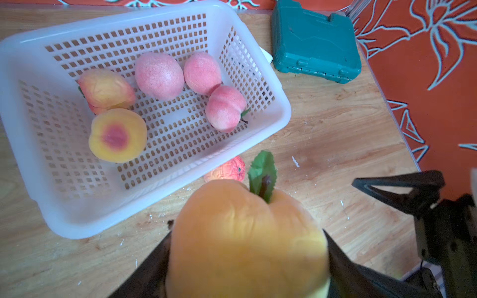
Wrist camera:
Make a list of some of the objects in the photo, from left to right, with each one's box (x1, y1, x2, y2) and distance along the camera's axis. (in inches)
- white plastic basket: [0, 1, 291, 239], 8.7 in
- halved yellow peach: [89, 109, 147, 163], 9.5 in
- pink peach: [135, 52, 185, 101], 11.1 in
- pink peach: [184, 52, 222, 95], 12.1 in
- pink peach: [205, 86, 247, 133], 11.6 in
- teal plastic case: [272, 0, 361, 84], 16.6 in

